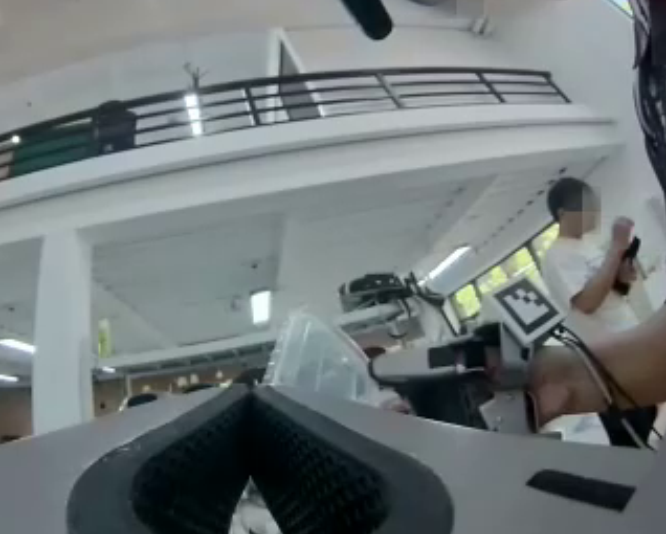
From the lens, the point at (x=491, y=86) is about 10.8 ft away.
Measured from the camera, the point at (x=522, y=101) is 11.2 ft away.
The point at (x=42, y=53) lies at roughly 7.2 ft from the camera.
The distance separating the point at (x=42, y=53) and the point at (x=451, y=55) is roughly 17.5 ft.
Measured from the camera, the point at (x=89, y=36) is 8.0 ft away.
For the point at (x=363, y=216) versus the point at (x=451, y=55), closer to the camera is the point at (x=363, y=216).
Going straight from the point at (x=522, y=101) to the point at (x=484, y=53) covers 4.0 ft.
